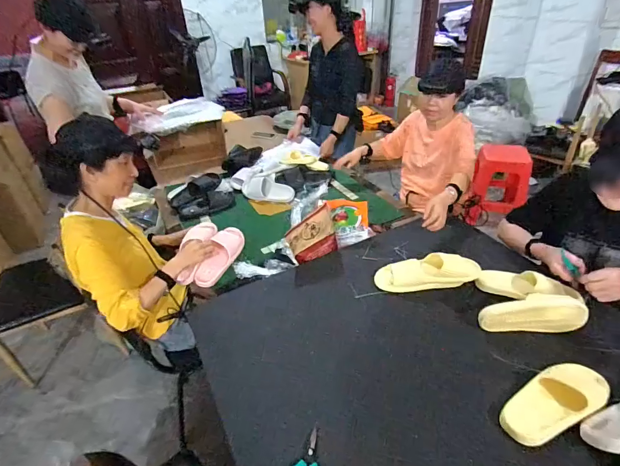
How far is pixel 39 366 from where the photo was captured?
69.69 inches

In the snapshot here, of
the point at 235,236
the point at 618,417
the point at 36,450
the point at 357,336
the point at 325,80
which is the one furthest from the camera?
the point at 325,80

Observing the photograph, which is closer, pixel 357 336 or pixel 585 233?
pixel 357 336

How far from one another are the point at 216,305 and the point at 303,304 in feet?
0.986

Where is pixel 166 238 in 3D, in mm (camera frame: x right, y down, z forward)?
(-595, 23, 1494)

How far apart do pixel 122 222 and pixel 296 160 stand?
3.104ft

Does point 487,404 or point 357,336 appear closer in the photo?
point 487,404

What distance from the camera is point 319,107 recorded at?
2141 mm

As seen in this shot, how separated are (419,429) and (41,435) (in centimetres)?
154.0

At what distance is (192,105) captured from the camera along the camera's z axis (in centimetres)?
210.4

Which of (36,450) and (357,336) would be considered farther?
(36,450)

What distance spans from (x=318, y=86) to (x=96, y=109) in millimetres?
1151

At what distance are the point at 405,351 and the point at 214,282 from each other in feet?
2.102

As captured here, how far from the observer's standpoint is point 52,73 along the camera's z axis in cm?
155.3

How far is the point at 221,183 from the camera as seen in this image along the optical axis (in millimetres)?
1730

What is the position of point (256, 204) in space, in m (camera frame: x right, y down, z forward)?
(-0.258, -0.135, 1.726)

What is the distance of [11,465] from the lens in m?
1.340

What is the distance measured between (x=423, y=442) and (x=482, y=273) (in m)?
0.513

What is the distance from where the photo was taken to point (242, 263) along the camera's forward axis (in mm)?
1181

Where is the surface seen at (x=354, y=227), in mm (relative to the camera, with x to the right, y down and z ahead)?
(156, -19, 1261)

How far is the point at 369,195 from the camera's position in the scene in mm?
1686

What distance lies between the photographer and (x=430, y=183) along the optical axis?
1623mm

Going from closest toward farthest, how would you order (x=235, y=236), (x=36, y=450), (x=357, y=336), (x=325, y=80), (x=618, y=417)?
(x=618, y=417)
(x=357, y=336)
(x=235, y=236)
(x=36, y=450)
(x=325, y=80)
